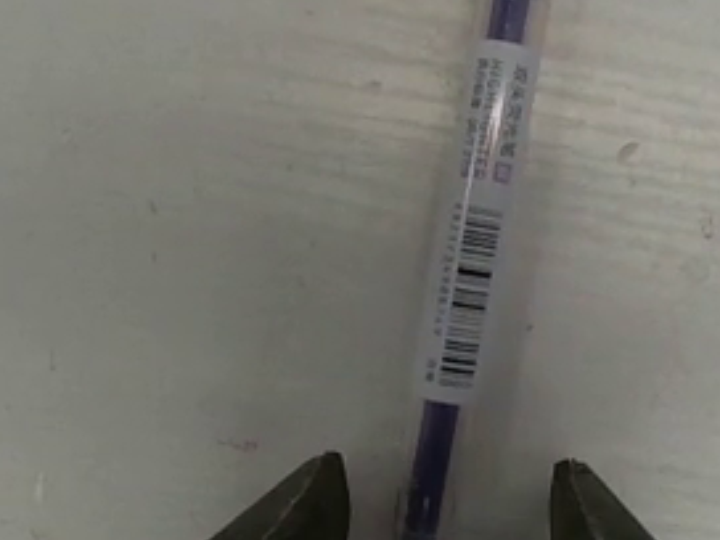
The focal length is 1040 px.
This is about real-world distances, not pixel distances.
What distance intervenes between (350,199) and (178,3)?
0.115ft

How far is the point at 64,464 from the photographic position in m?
0.154

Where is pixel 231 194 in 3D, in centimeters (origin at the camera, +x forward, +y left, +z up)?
(15.0, 1.7, 1.0)

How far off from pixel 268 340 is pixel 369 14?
0.047 m

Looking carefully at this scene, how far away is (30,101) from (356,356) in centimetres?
5.7

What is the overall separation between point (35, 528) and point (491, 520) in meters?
0.067

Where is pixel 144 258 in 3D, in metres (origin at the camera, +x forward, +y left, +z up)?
(0.152, 0.030, 0.001)

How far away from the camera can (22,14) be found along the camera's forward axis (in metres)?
0.152

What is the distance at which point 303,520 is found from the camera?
0.388ft

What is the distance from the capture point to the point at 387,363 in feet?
0.489

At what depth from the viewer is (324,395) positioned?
150 mm

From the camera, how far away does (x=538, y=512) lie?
0.148 m

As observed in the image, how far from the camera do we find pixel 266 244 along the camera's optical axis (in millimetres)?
150

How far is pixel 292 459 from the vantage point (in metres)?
0.151

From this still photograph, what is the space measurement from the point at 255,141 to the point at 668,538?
0.083 metres

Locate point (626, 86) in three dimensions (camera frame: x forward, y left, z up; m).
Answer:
(0.144, -0.037, 0.026)

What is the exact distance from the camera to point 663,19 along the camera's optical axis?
14.4 centimetres
